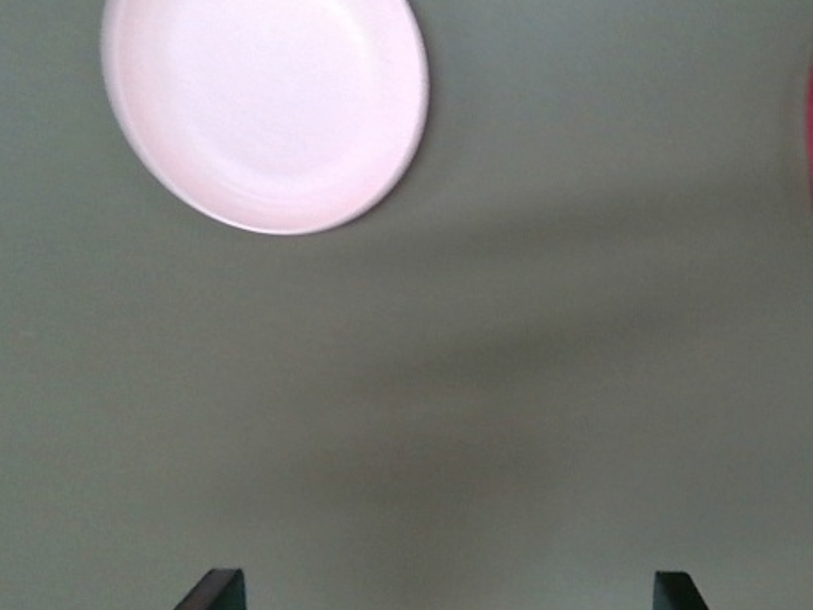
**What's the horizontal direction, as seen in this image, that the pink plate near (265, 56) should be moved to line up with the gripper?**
right

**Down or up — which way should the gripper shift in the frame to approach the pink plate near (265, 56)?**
up

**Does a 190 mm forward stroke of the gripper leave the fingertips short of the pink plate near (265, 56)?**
Yes.

